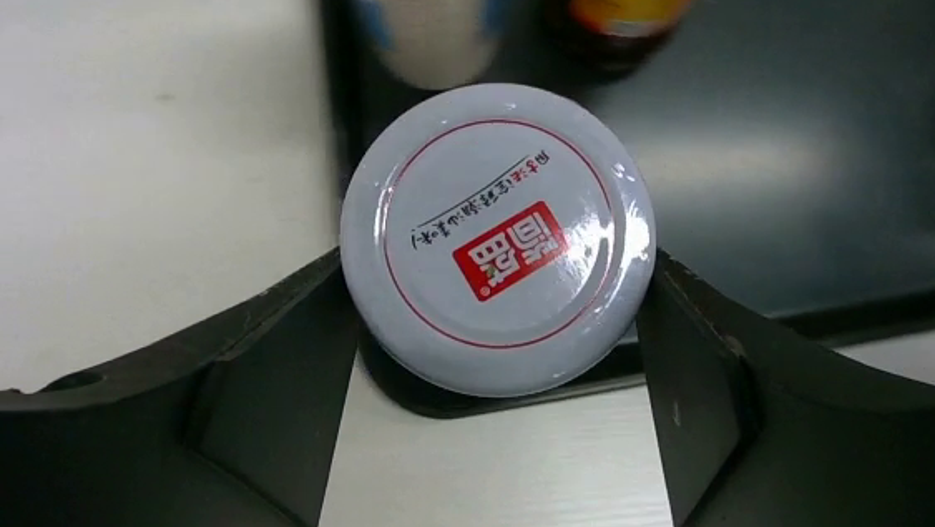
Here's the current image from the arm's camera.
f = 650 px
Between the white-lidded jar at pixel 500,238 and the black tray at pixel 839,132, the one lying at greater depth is the black tray.
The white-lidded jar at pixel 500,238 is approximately 61 mm in width.
